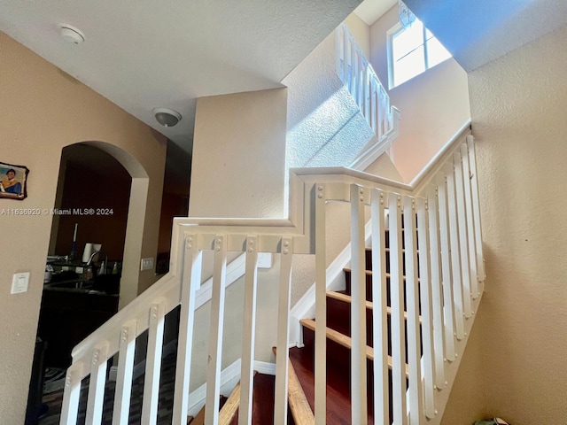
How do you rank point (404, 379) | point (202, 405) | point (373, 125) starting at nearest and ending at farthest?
point (404, 379) → point (202, 405) → point (373, 125)

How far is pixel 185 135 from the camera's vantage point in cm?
258

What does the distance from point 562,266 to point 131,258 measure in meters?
2.90

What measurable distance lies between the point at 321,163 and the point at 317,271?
57.0 inches

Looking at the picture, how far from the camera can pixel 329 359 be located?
1.38 meters

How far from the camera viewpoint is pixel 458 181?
1205 millimetres

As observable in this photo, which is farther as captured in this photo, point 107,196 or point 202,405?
point 107,196

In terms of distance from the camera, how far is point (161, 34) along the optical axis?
1320mm

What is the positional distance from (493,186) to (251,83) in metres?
1.52

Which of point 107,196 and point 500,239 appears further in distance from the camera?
point 107,196

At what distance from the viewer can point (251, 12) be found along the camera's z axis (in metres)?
1.19

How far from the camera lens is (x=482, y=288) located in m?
1.25

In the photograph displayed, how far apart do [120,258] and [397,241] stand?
14.4 feet

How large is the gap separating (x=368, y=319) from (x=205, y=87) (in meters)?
1.80

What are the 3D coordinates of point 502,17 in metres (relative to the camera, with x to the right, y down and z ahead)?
(0.95, -0.85, 1.13)

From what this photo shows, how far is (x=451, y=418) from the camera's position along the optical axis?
1047 millimetres

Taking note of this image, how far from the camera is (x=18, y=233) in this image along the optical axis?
4.80ft

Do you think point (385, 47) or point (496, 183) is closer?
point (496, 183)

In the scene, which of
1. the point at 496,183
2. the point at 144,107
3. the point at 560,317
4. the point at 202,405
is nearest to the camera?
the point at 560,317

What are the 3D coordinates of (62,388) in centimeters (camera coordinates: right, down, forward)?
(-202, 161, 237)

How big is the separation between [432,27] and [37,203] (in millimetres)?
2350

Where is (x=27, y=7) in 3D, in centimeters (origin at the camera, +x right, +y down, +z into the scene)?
(-121, -97, 122)

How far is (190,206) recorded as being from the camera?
6.14ft
